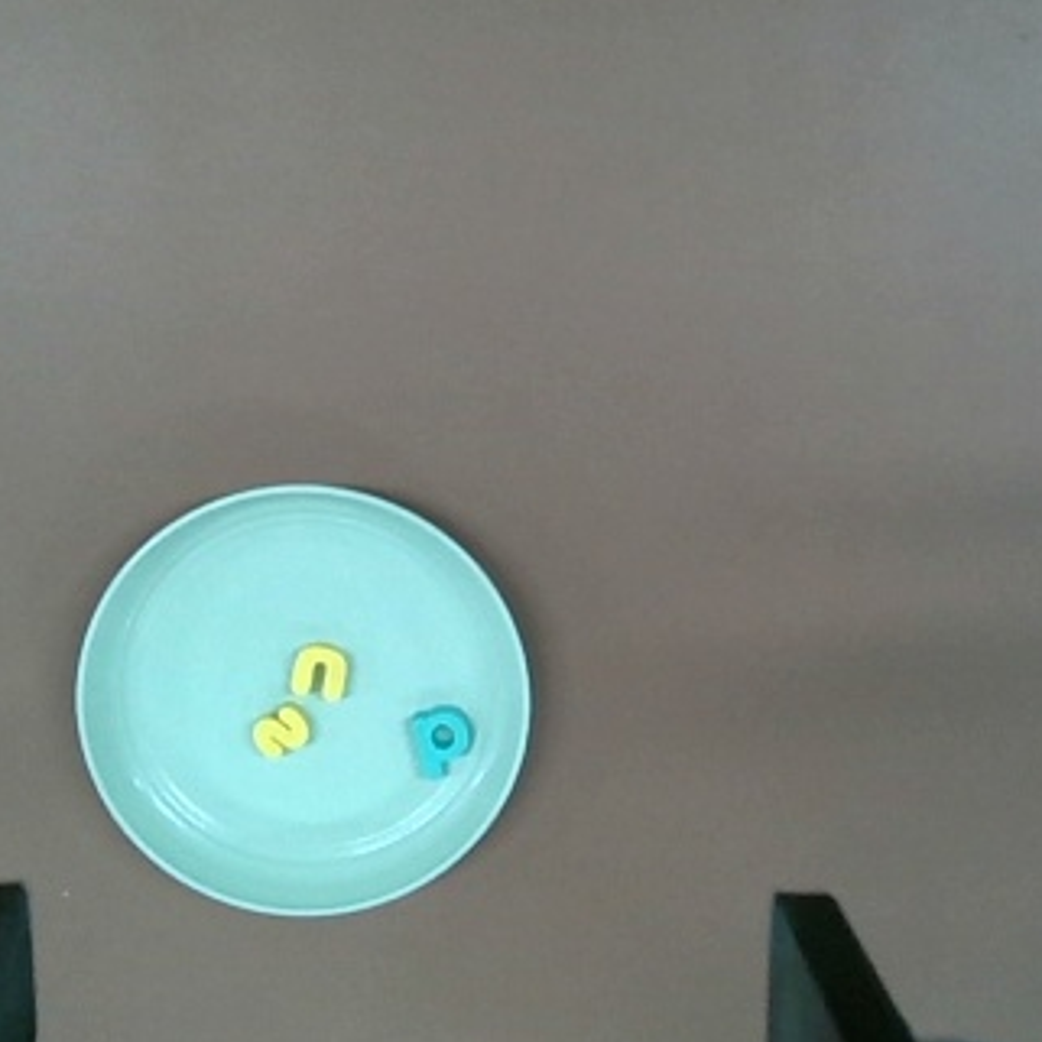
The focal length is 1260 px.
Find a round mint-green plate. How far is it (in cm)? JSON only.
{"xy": [316, 602], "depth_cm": 56.2}
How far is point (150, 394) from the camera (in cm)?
55.1
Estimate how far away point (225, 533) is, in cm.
55.2
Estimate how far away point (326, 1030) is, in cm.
60.2
